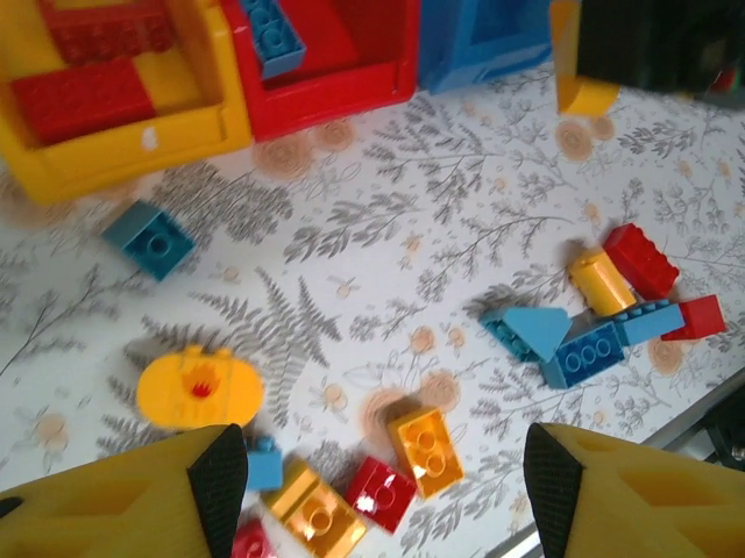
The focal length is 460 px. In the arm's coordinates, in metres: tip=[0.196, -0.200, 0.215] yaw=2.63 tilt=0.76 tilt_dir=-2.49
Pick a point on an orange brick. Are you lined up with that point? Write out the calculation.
Orange brick: pixel (425, 442)
Where the gripper would land, going straight down: (269, 408)
Gap right in the picture ≈ 0.096 m
Gap up in the picture ≈ -0.023 m
Picture right, in the arm's axes = (cos(yaw), sin(yaw)) = (cos(2.63), sin(2.63)) = (-0.872, 0.490)
Picture up, in the arm's axes = (-sin(yaw), cos(yaw)) = (-0.490, -0.872)
Move = gap right × picture right + gap up × picture up = 0.096 × (-0.872, 0.490) + (-0.023) × (-0.490, -0.872) = (-0.072, 0.067) m
Target = tip + move = (0.196, -0.200) + (-0.072, 0.067) = (0.124, -0.133) m
Length of the move = √((-0.072)² + 0.067²) = 0.098 m
Lined up (within 0.02 m)? 0.098 ≥ 0.02, so no
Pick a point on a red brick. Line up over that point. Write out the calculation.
Red brick: pixel (382, 494)
Where the gripper would land, going straight down: (269, 408)
Gap right in the picture ≈ 0.065 m
Gap up in the picture ≈ -0.051 m
Picture right, in the arm's axes = (cos(yaw), sin(yaw)) = (cos(2.63), sin(2.63)) = (-0.872, 0.490)
Picture up, in the arm's axes = (-sin(yaw), cos(yaw)) = (-0.490, -0.872)
Move = gap right × picture right + gap up × picture up = 0.065 × (-0.872, 0.490) + (-0.051) × (-0.490, -0.872) = (-0.032, 0.076) m
Target = tip + move = (0.196, -0.200) + (-0.032, 0.076) = (0.164, -0.124) m
Length of the move = √((-0.032)² + 0.076²) = 0.082 m
Already lined up (within 0.02 m)? 0.082 ≥ 0.02, so no
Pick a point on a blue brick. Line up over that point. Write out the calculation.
Blue brick: pixel (148, 238)
Where the gripper would land, going straight down: (269, 408)
Gap right in the picture ≈ -0.074 m
Gap up in the picture ≈ 0.094 m
Picture right, in the arm's axes = (cos(yaw), sin(yaw)) = (cos(2.63), sin(2.63)) = (-0.872, 0.490)
Picture up, in the arm's axes = (-sin(yaw), cos(yaw)) = (-0.490, -0.872)
Move = gap right × picture right + gap up × picture up = -0.074 × (-0.872, 0.490) + 0.094 × (-0.490, -0.872) = (0.018, -0.118) m
Target = tip + move = (0.196, -0.200) + (0.018, -0.118) = (0.214, -0.318) m
Length of the move = √(0.018² + (-0.118)²) = 0.119 m
Already lined up (within 0.02 m)? 0.119 ≥ 0.02, so no
